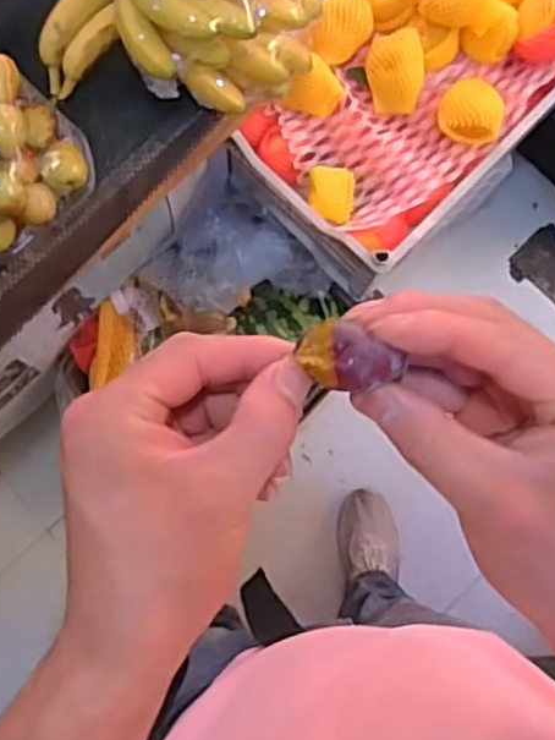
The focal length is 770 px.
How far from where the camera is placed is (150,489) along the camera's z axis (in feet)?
0.83

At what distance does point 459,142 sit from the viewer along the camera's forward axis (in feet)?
3.65

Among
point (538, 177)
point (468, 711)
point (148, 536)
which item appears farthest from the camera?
point (538, 177)

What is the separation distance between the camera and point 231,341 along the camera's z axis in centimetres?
27.8

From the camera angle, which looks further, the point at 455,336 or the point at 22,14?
the point at 22,14

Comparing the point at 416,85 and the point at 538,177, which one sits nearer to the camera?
the point at 416,85

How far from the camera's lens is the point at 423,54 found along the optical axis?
110.9cm

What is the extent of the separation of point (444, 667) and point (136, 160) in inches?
18.09

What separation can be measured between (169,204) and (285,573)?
0.75 m

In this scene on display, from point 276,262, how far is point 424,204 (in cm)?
28.8

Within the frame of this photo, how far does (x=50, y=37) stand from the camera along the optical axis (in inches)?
24.53

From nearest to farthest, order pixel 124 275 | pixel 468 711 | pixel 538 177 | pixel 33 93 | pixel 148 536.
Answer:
pixel 148 536, pixel 468 711, pixel 33 93, pixel 124 275, pixel 538 177

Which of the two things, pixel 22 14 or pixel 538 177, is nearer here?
pixel 22 14

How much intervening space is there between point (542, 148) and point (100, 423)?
59.70 inches

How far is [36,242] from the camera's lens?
25.45 inches

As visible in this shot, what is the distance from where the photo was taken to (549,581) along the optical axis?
0.898 feet

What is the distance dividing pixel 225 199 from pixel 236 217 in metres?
0.04

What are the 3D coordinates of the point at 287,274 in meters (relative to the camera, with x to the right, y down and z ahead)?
(0.016, -0.167, 1.312)

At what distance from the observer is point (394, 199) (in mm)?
1121

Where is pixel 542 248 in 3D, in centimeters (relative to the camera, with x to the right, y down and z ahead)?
(54.0, -25.3, 160.1)

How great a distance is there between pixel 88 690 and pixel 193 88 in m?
0.51

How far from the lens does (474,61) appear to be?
45.22 inches

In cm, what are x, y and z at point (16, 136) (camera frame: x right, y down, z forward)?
(-20.5, -18.3, 57.4)
